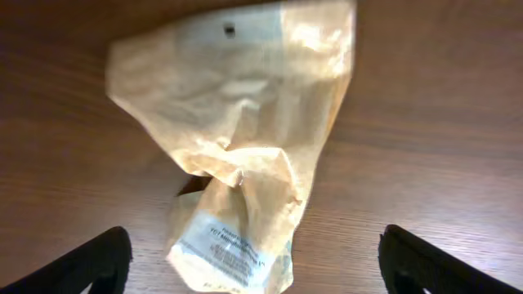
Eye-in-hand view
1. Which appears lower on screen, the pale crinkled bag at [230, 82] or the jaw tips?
The jaw tips
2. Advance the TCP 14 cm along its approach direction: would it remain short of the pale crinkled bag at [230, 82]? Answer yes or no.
No
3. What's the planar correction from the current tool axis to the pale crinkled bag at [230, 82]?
1.8 cm to the left; 3.7 cm up
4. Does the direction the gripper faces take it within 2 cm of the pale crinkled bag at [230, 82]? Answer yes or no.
No
